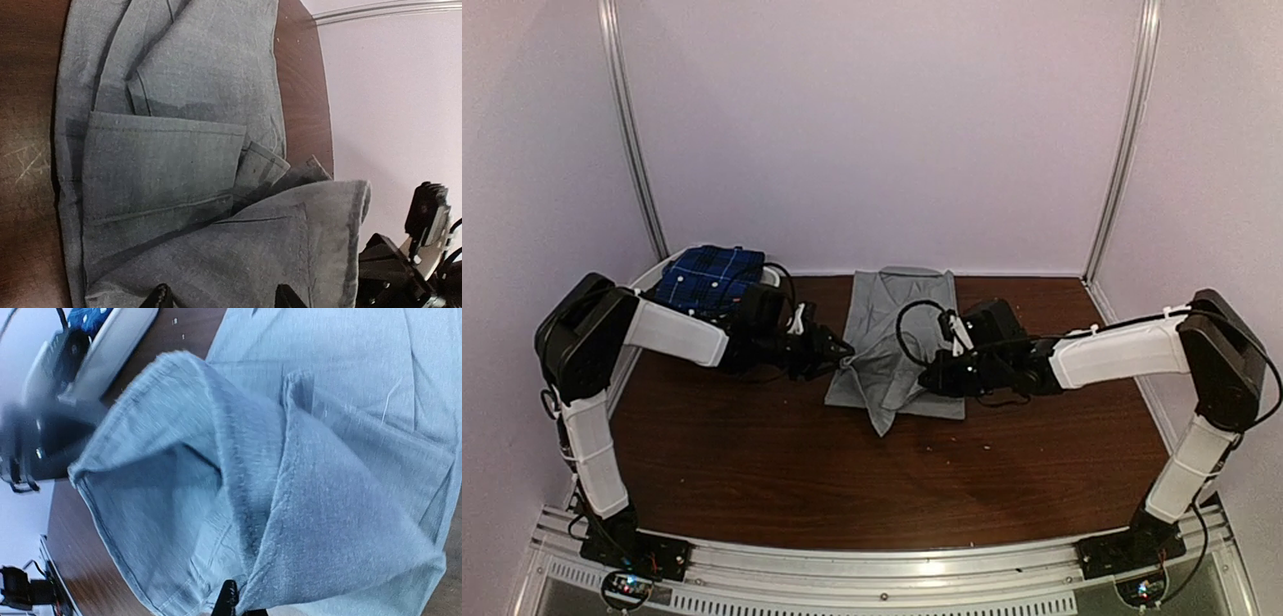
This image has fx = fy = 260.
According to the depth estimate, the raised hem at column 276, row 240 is 13.9 cm from the camera.
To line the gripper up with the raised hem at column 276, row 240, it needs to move 3.0 cm to the right.
